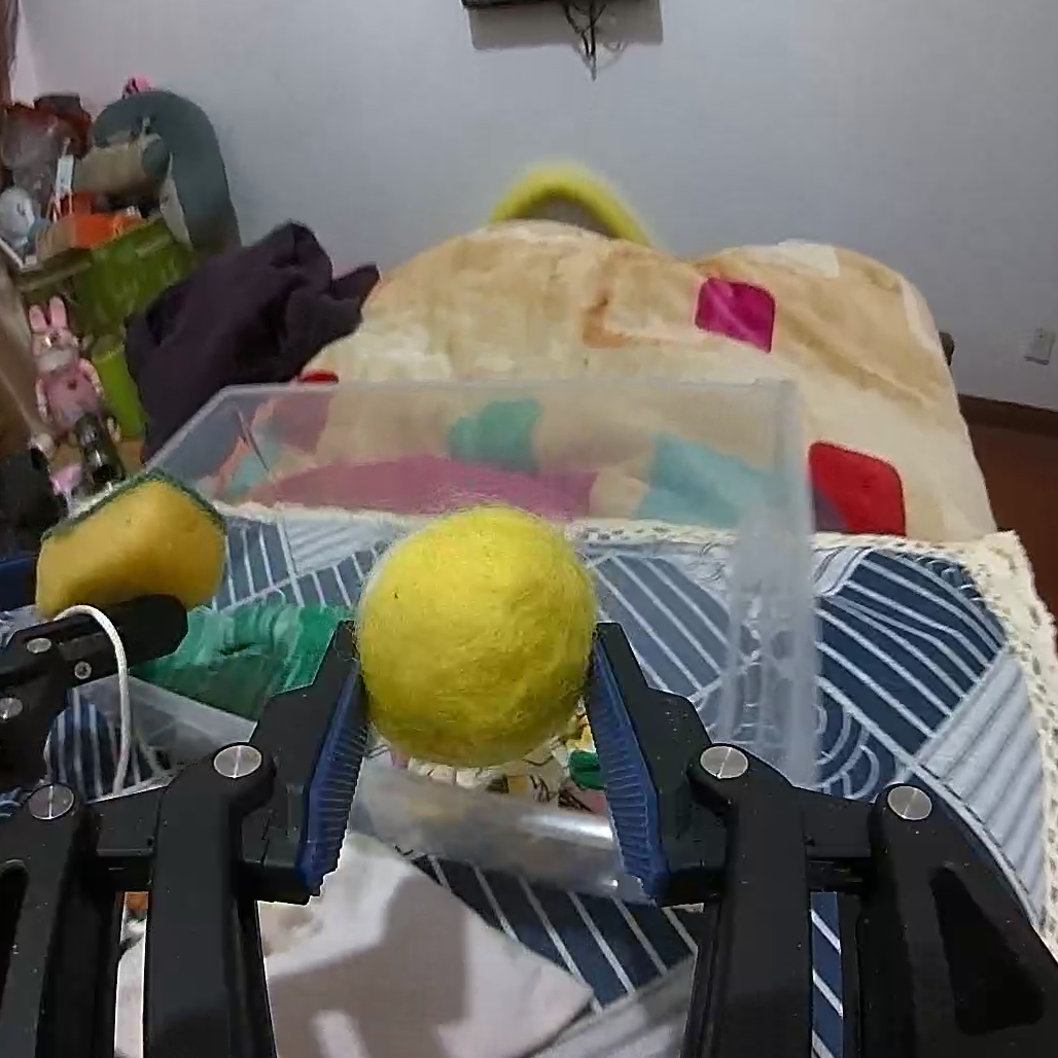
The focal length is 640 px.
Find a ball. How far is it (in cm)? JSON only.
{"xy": [478, 611], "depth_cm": 10.5}
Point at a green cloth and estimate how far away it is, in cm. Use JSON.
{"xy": [237, 658], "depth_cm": 19.1}
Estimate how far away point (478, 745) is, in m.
0.104
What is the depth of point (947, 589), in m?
0.194
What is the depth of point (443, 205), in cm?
143.9
